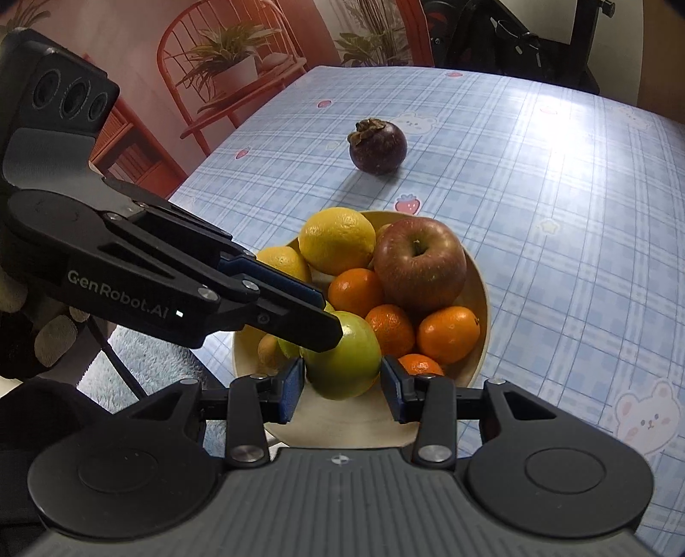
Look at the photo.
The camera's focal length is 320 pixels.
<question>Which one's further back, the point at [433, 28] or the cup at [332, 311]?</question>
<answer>not in this picture</answer>
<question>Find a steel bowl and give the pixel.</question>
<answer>no steel bowl in view</answer>
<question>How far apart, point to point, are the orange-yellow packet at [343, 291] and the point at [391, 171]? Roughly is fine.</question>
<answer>not visible</answer>
